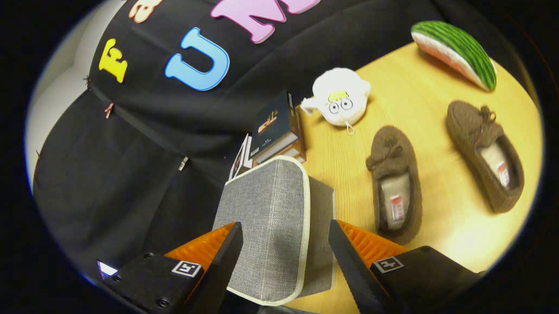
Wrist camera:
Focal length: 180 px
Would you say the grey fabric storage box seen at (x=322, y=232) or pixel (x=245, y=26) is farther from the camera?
pixel (x=245, y=26)
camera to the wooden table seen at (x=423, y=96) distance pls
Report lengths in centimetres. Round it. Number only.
30
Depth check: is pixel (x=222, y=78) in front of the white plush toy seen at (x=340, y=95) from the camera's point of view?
no
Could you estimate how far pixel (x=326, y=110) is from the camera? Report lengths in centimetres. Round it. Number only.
42
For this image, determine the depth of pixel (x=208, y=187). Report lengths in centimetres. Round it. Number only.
111
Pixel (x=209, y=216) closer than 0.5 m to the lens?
no
